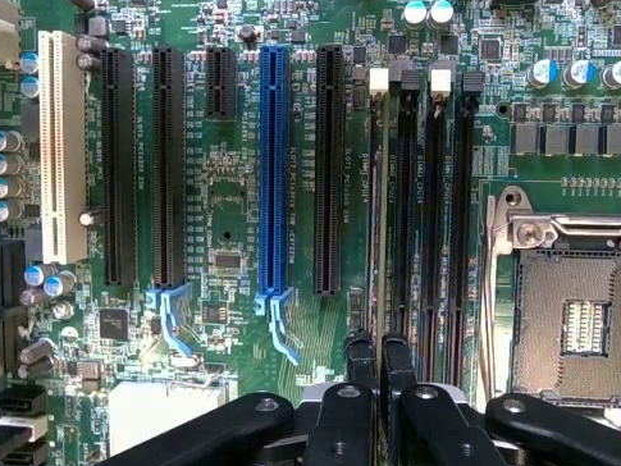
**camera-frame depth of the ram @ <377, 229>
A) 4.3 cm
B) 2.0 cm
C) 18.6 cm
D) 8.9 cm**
C

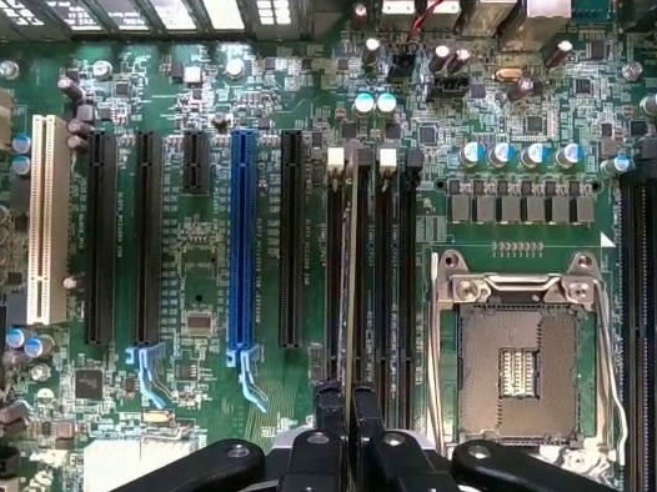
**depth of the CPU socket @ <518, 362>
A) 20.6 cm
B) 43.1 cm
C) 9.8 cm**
A

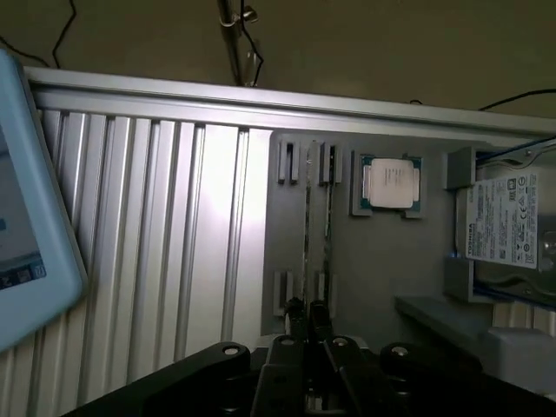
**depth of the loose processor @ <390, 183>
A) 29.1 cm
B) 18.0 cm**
A

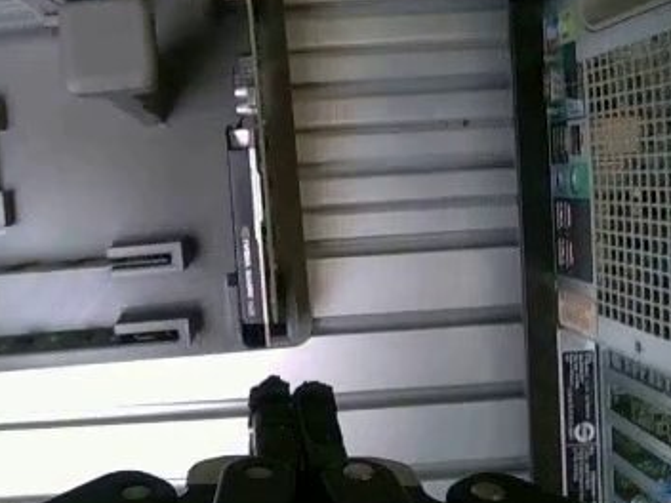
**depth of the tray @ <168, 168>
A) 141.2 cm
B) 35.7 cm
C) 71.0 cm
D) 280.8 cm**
B

